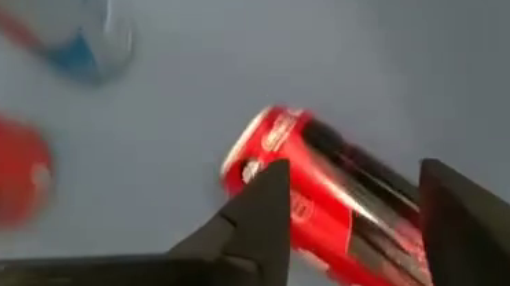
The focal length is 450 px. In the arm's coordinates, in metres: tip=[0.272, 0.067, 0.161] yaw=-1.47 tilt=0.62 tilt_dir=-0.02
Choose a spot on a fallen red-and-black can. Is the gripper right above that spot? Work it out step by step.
Fallen red-and-black can: at (333, 213)
Spot straight below the gripper: (326, 195)
Offset right in the image ≈ 0.003 m
Offset up in the image ≈ -0.006 m
Image right, in the arm's axes = (cos(yaw), sin(yaw)) = (cos(-1.47), sin(-1.47)) = (0.101, -0.995)
Image up, in the arm's axes = (-sin(yaw), cos(yaw)) = (0.995, 0.101)
Move = offset right · image right + offset up · image up = 0.003 · (0.101, -0.995) + (-0.006) · (0.995, 0.101) = (-0.006, -0.004) m
New position = tip + move = (0.272, 0.067) + (-0.006, -0.004) = (0.266, 0.063) m
Length of the move = √((-0.006)² + (-0.004)²) = 0.007 m
Lined up (within 0.02 m)? 0.007 < 0.02, so yes
